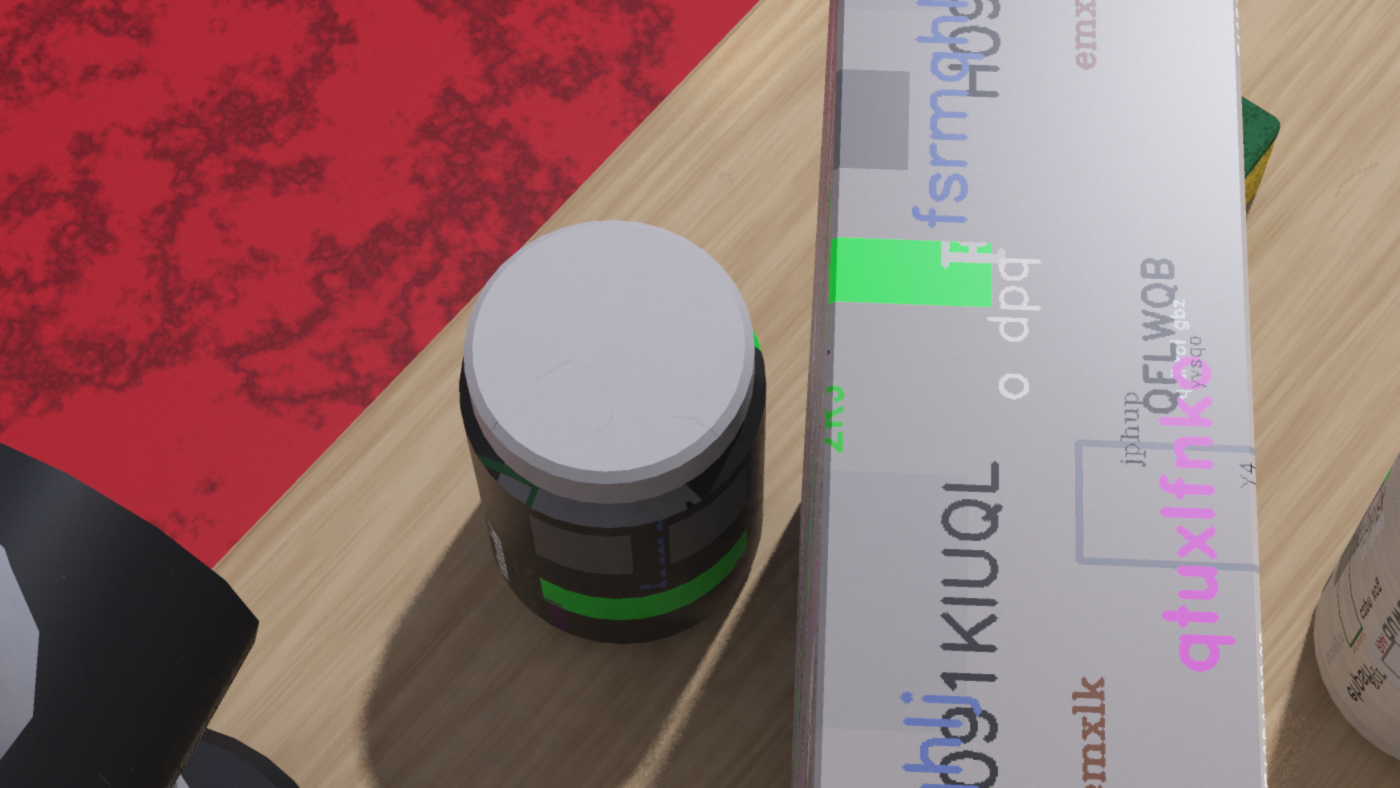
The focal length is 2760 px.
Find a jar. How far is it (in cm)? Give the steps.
Position in the image: (616, 429)
Edge pixels: (473, 464), (765, 398)
Size in the image = sqrt((765 - 473)**2 + (464 - 398)**2) = 299 px
Real size ~ 6.4 cm
Distance from the camera = focal length * real size / size in the image = 2760 * 6.4 / 299 = 59.1 cm
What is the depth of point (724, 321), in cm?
58.0
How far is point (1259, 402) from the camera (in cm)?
68.2
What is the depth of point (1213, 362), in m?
0.34
